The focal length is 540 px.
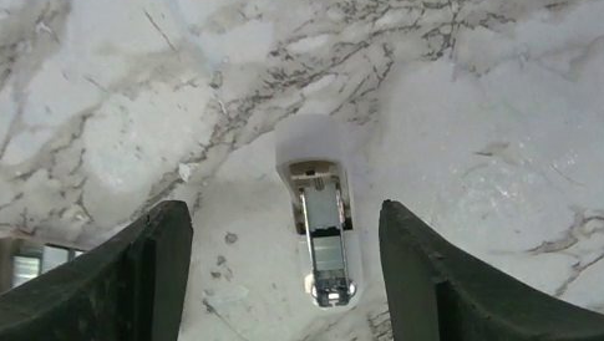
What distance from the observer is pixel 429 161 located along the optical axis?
0.239m

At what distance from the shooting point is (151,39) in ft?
0.779

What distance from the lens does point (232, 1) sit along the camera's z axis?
0.232m

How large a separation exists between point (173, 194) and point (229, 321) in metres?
0.066

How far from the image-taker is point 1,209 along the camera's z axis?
25.7 centimetres

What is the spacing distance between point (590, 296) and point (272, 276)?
144 mm

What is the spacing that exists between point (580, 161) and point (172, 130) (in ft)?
0.594

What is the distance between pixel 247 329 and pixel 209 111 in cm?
10.4

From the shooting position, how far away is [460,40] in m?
0.229

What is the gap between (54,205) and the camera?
0.835ft

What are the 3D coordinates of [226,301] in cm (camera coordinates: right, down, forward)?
(-3.6, 6.2, 25.7)

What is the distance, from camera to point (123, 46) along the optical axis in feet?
0.783

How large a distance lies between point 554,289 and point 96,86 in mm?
227

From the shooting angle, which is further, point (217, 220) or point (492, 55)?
point (217, 220)

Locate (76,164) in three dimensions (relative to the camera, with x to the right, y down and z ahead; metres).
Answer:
(-0.105, -0.003, 0.250)

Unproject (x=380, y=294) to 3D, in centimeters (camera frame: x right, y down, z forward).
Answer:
(3.6, 5.7, 25.1)

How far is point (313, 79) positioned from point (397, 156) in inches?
1.99

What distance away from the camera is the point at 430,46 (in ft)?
0.754

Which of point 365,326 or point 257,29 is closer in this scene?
point 257,29

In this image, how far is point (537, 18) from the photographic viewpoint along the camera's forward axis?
22.5cm
